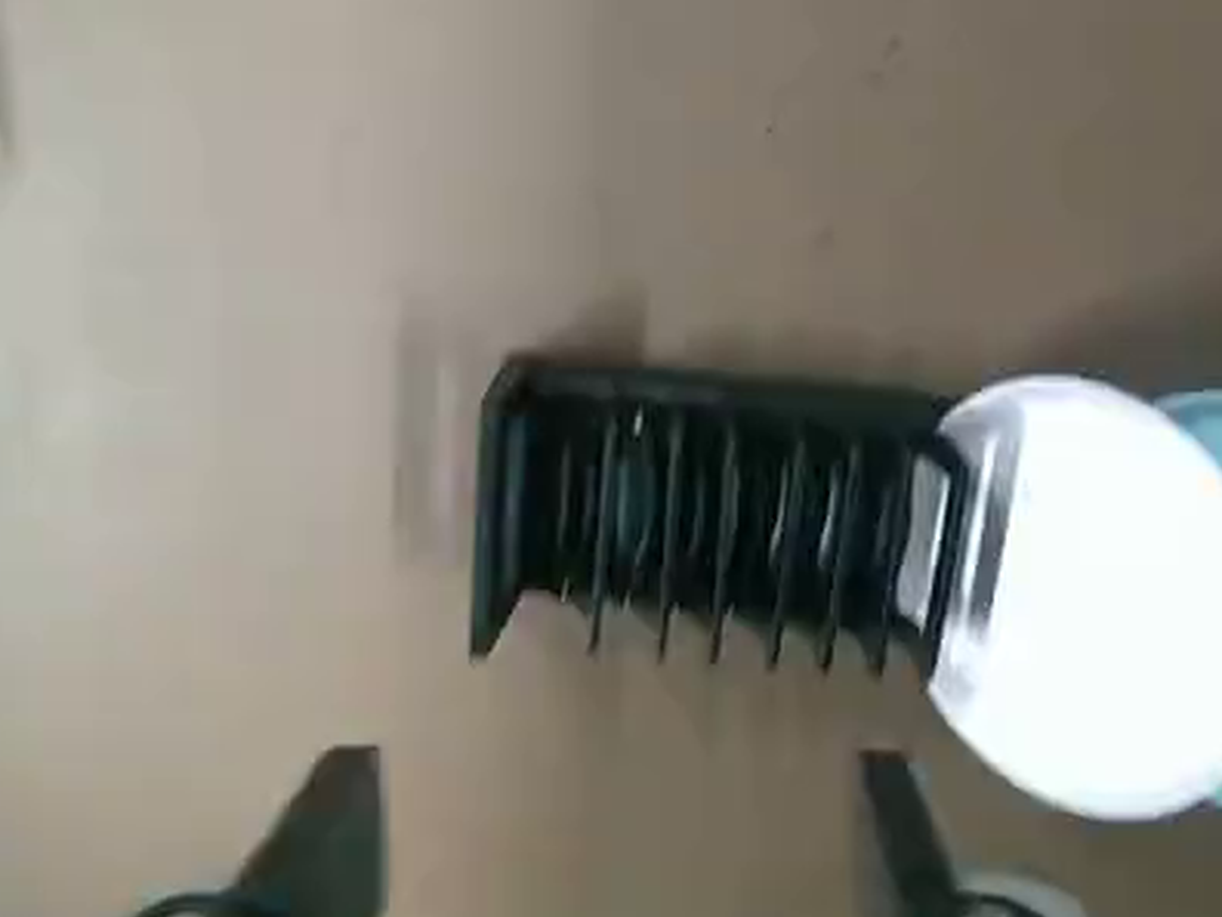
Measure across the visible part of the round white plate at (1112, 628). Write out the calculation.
Real span ~ 18.0 cm
Opposite edges: (1097, 815), (1118, 390)
Span in pixels = sqrt((1118 - 1097)**2 + (815 - 390)**2) = 426 px
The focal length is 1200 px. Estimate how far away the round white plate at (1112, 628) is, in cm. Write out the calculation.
Depth = focal length * real span / span in pixels = 1200 * 18.0 / 426 = 50.7 cm
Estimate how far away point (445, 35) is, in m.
0.528
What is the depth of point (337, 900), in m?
0.127
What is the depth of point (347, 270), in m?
0.557
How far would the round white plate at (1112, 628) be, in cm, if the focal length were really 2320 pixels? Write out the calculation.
Depth = focal length * real span / span in pixels = 2320 * 18.0 / 426 = 98.0 cm
